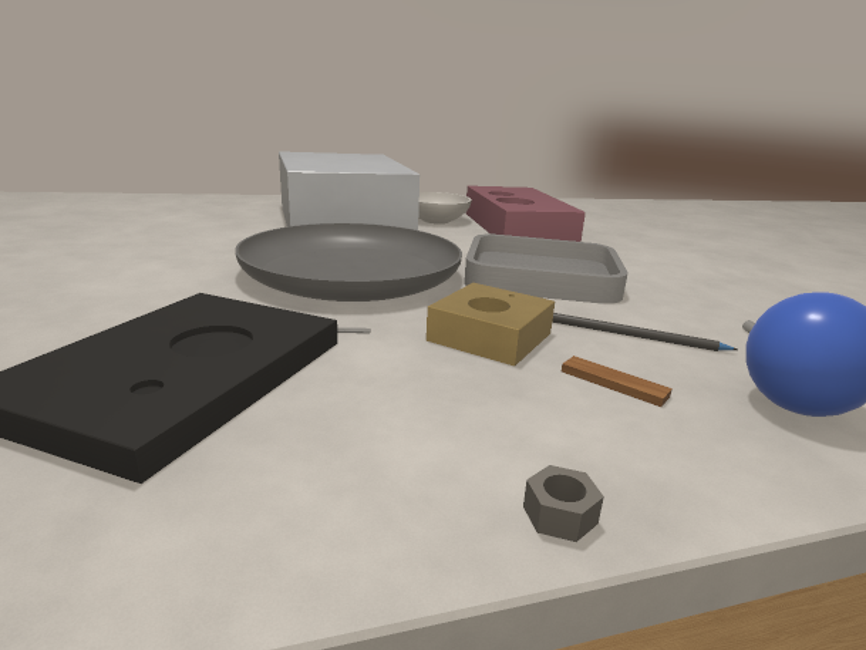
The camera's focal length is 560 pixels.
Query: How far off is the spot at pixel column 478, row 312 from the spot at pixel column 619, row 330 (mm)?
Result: About 110 mm
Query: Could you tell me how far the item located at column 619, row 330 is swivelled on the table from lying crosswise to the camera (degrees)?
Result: About 21°
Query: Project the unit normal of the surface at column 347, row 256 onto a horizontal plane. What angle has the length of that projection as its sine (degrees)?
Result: About 0°
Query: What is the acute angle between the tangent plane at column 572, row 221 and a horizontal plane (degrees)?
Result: About 90°
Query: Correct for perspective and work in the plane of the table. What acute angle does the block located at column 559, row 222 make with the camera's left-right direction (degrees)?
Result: About 79°
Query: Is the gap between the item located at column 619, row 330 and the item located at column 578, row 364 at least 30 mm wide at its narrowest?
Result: Yes
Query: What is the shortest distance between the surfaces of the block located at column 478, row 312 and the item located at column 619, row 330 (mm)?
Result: About 15 mm
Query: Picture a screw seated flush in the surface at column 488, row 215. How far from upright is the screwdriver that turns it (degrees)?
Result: About 90°
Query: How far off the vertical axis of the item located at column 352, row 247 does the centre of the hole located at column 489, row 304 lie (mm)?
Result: About 166 mm
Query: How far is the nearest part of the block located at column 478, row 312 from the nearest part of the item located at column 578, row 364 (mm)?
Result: About 26 mm
